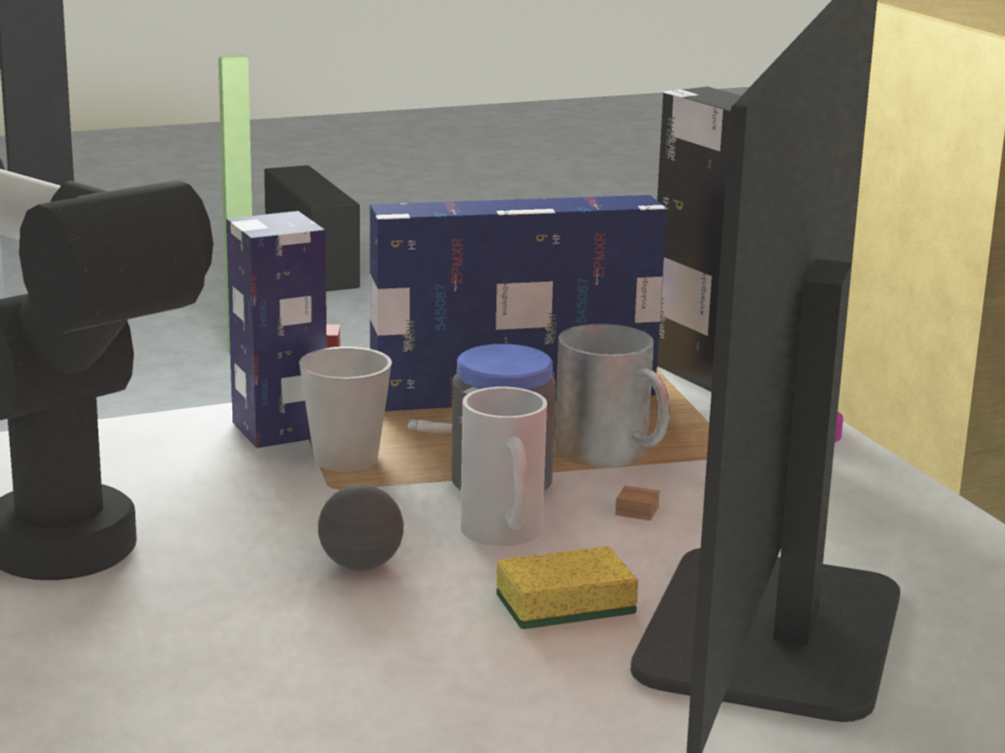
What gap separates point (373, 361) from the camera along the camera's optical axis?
160.5 centimetres

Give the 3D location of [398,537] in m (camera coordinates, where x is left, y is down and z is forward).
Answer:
(0.080, 0.124, 1.387)

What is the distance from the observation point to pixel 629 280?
1.724m

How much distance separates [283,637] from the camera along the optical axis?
4.274 ft

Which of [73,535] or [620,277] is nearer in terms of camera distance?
[73,535]

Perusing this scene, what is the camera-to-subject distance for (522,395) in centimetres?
147.0

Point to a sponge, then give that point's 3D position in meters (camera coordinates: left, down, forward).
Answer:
(566,587), at (-0.047, 0.155, 1.322)

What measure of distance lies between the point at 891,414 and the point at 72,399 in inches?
73.30

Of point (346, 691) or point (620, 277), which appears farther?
point (620, 277)

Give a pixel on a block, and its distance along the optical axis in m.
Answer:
(637, 503), 1.501 m

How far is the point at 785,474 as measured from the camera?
1.256 m

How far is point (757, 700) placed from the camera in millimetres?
1223

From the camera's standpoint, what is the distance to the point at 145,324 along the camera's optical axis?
414.5cm

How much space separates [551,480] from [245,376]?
296 mm

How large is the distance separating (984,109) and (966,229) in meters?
0.186

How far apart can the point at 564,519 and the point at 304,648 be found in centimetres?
29.8

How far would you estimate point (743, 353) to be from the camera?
0.987 m

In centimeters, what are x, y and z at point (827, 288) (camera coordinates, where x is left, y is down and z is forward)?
(-21.5, -5.9, 119.8)

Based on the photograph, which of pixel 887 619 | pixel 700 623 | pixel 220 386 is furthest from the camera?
pixel 220 386
